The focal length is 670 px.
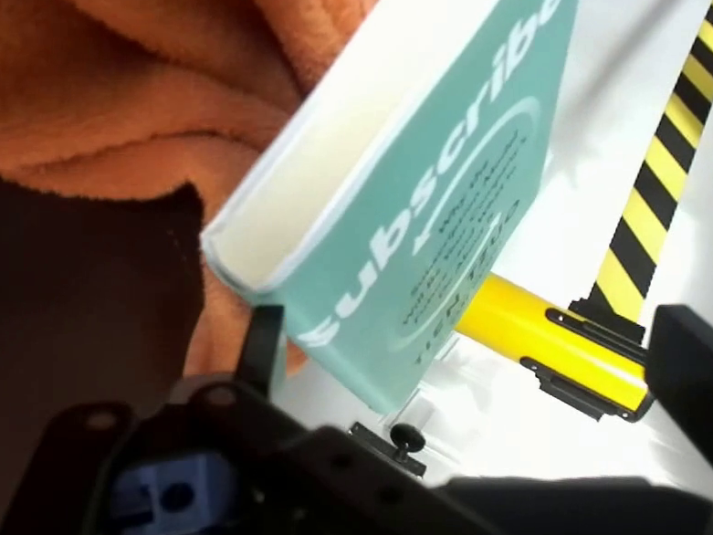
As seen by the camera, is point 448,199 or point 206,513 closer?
point 206,513

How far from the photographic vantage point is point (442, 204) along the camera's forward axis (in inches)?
8.90

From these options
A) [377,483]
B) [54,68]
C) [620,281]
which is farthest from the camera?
[620,281]

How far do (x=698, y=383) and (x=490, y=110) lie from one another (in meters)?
0.108

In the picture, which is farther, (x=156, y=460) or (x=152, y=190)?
(x=152, y=190)

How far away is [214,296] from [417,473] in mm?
972

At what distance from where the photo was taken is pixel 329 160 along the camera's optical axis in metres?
0.157

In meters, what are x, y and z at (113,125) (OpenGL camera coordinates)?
(-0.056, 0.033, -0.151)

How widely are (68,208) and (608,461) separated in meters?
1.464

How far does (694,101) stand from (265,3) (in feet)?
2.508

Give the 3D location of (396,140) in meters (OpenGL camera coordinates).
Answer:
(0.010, 0.031, -0.161)

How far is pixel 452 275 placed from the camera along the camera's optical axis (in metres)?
0.298

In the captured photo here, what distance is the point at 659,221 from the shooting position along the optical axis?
2.263 feet

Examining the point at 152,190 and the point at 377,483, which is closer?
the point at 377,483

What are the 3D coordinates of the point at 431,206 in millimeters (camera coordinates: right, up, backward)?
(24, 20, -217)

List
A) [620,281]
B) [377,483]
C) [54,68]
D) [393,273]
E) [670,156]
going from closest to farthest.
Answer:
[377,483] < [54,68] < [393,273] < [620,281] < [670,156]

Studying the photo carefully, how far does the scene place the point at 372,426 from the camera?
1149 millimetres

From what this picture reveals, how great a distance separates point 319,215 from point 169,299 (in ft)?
0.245

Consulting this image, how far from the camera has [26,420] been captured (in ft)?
0.583

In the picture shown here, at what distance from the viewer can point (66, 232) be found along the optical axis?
171 mm

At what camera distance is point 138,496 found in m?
0.108

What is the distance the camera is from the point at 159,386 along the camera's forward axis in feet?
0.710

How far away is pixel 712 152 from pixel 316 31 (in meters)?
1.445
